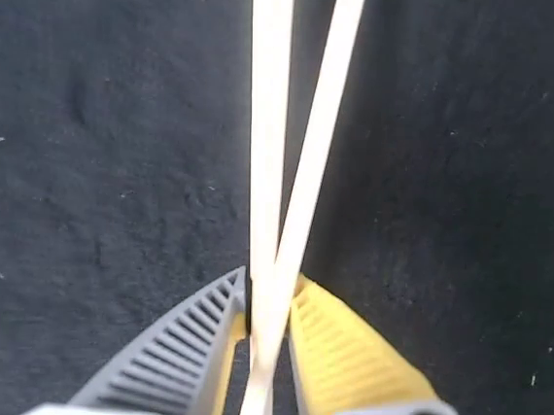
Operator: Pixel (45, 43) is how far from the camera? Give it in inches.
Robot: Its depth is about 5.1in.
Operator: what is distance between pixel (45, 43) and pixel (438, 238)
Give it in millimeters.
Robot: Just about 135mm.
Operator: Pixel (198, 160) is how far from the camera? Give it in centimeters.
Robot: It's 13.9cm away.
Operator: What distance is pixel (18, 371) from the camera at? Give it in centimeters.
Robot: Somewhere near 17.1cm.
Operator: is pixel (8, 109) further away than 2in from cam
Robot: Yep
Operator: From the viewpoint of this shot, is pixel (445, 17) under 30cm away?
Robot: Yep
